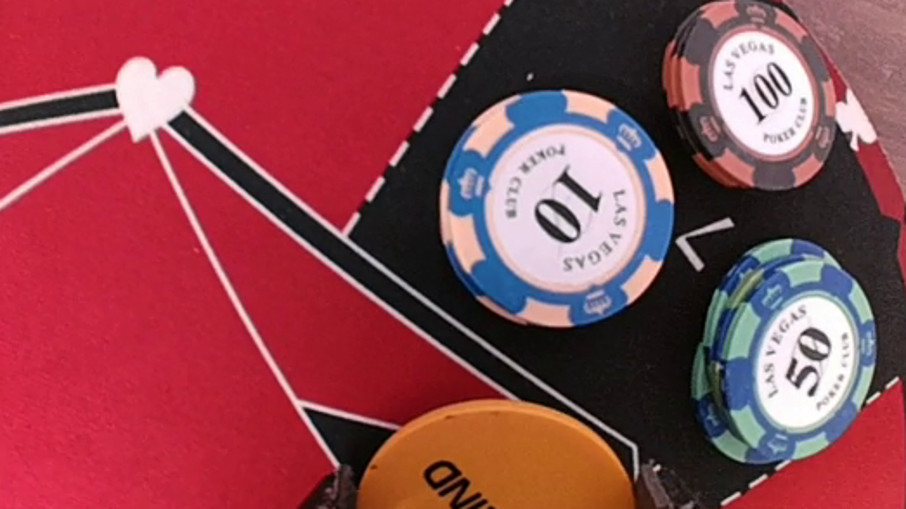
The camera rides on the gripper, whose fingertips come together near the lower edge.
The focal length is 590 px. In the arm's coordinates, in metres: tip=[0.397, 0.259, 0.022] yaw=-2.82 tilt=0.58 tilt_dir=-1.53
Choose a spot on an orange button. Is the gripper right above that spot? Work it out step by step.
Orange button: pixel (494, 502)
Where the gripper would land: (499, 501)
Error right in the picture ~ -0.001 m
Error up in the picture ~ 0.000 m
Picture right, in the arm's axes = (cos(yaw), sin(yaw)) = (cos(-2.82), sin(-2.82)) = (-0.949, -0.316)
Picture up, in the arm's axes = (-sin(yaw), cos(yaw)) = (0.316, -0.949)
Move = error right * picture right + error up * picture up = -0.001 * (-0.949, -0.316) + 0.000 * (0.316, -0.949) = (0.001, 0.000) m
New position = tip + move = (0.397, 0.259) + (0.001, 0.000) = (0.398, 0.259) m
Distance to move = sqrt(0.001**2 + 0.000**2) = 0.001 m
Lined up (within 0.02 m)? 0.001 < 0.02, so yes
